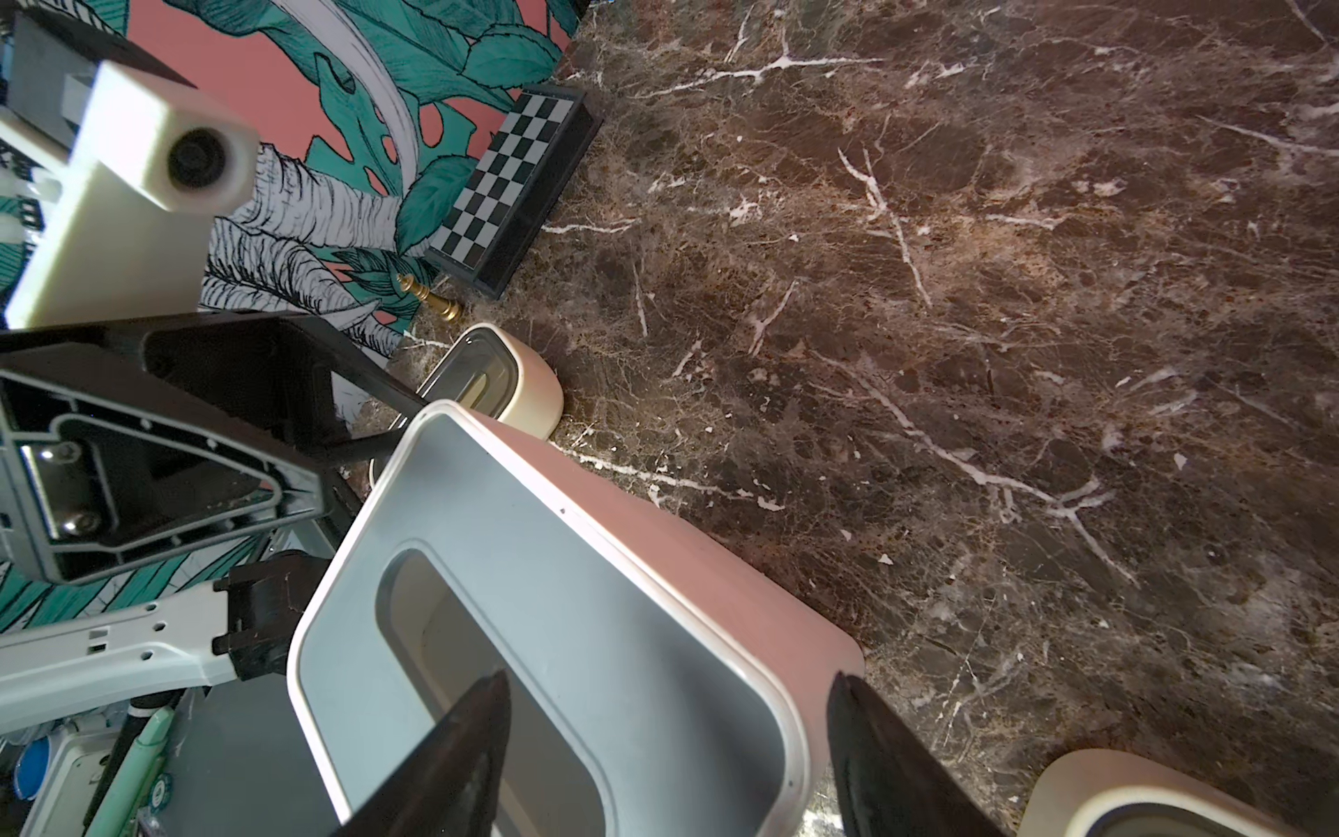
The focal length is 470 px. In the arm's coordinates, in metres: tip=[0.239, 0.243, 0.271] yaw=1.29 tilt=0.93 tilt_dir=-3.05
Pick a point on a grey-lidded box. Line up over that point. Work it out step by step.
Grey-lidded box: pixel (580, 616)
Spot straight below the gripper: (701, 689)
Offset right in the image ≈ -0.036 m
Offset up in the image ≈ 0.014 m
Image right, in the arm's axes = (cos(yaw), sin(yaw)) = (cos(1.29), sin(1.29)) = (0.277, 0.961)
Image up, in the arm's axes = (-sin(yaw), cos(yaw)) = (-0.961, 0.277)
Move = offset right · image right + offset up · image up = -0.036 · (0.277, 0.961) + 0.014 · (-0.961, 0.277) = (-0.023, -0.031) m
Goal = tip + move = (0.239, 0.243) + (-0.023, -0.031) = (0.216, 0.212) m
Distance to move = √((-0.023)² + (-0.031)²) = 0.039 m
Already lined up (within 0.02 m)? 0.039 ≥ 0.02, so no
